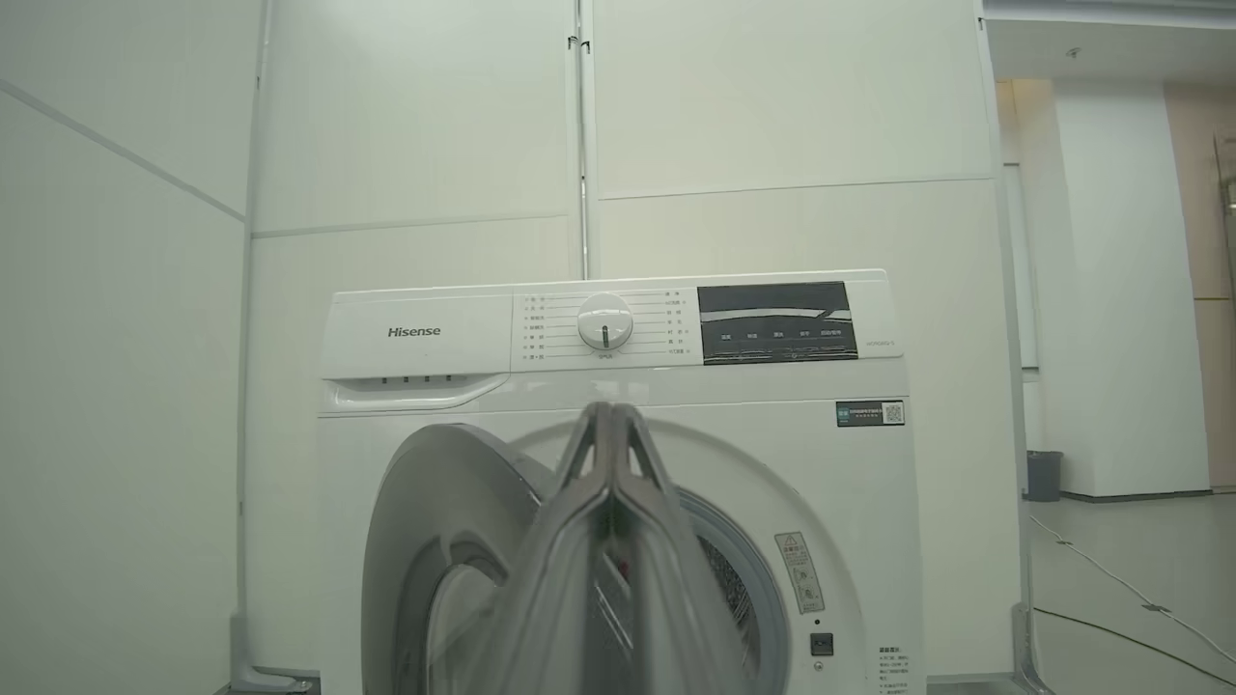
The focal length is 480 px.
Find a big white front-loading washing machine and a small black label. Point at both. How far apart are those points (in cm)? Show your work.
Big white front-loading washing machine: pixel (753, 360), depth ≈ 42.2 cm
Small black label: pixel (860, 413), depth ≈ 41.4 cm
Difference in the image plane ≈ 10.2 cm
Depth difference = 42.2 - 41.4 = 0.8 cm
Distance = sqrt(difference in the image plane^2 + depth difference^2) = sqrt(10.2^2 + 0.8^2) = 10.2 cm
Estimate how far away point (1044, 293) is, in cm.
229.1
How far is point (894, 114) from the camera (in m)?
0.925
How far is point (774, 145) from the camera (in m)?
0.932
